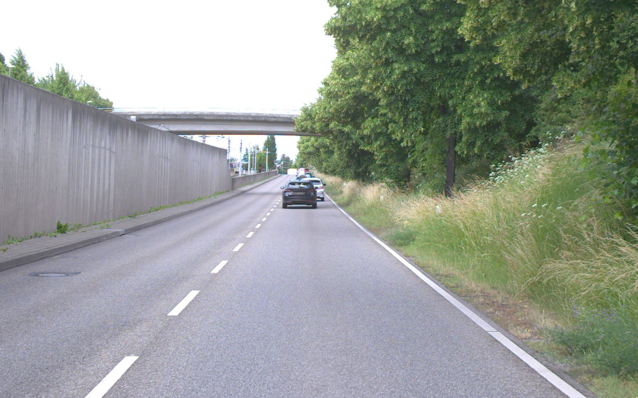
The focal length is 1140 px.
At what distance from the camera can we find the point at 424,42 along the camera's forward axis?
3180cm

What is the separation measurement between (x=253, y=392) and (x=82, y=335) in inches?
140

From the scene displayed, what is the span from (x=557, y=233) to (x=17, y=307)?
22.9 feet

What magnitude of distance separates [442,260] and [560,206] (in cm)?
349

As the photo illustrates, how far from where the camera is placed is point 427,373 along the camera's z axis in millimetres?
9269

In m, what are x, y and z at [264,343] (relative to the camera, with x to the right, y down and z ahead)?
(-0.51, 1.36, 10.82)

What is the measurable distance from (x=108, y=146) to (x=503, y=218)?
16506 millimetres

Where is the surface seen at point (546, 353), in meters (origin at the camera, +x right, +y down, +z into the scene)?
(2.04, 1.38, 10.30)

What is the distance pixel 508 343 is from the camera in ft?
36.0

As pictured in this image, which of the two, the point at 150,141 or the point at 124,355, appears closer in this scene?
the point at 124,355

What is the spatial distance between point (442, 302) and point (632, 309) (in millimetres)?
4824

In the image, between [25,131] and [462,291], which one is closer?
[462,291]

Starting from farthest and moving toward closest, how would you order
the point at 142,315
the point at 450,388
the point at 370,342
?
the point at 142,315 → the point at 370,342 → the point at 450,388

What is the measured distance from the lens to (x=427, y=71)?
1260 inches

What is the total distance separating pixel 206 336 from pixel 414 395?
134 inches

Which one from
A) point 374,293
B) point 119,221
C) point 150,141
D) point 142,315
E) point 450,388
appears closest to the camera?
point 450,388

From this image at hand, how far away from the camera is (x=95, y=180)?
1229 inches

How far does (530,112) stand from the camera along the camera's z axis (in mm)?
32055

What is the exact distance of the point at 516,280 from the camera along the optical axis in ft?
54.1

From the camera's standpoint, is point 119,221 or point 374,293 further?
point 119,221

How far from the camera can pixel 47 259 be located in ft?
69.5

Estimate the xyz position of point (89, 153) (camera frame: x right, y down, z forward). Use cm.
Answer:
(-609, -120, 3033)

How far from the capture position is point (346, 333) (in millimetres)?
11554
